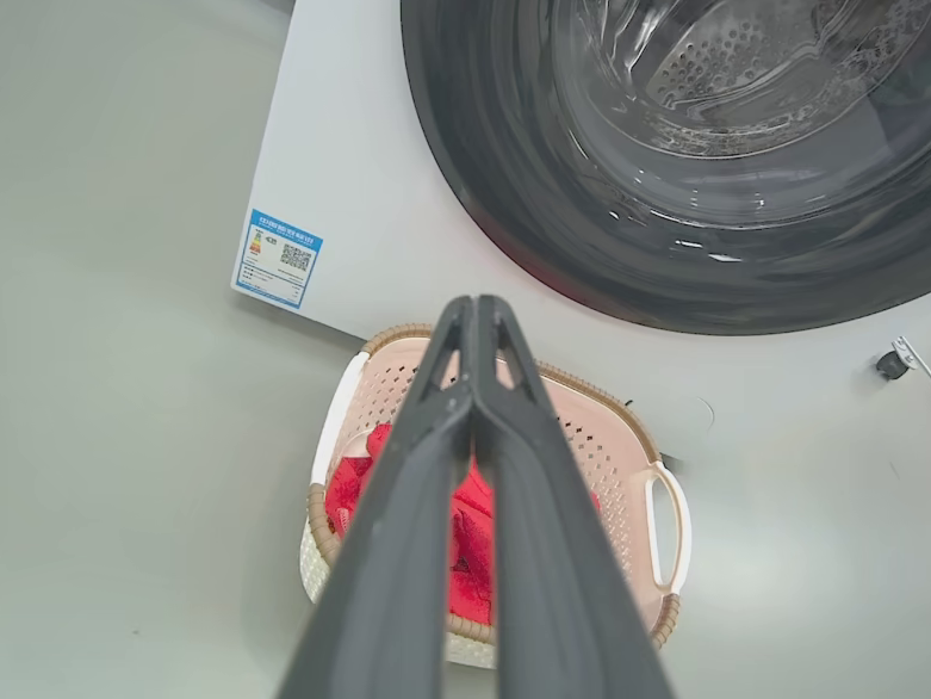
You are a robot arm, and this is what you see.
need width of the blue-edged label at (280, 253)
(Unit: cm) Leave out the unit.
7
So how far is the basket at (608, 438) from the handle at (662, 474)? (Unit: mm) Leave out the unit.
61
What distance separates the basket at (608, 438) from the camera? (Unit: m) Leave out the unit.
0.57
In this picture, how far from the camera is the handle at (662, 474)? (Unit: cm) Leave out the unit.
53
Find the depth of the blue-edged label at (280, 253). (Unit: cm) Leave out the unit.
57
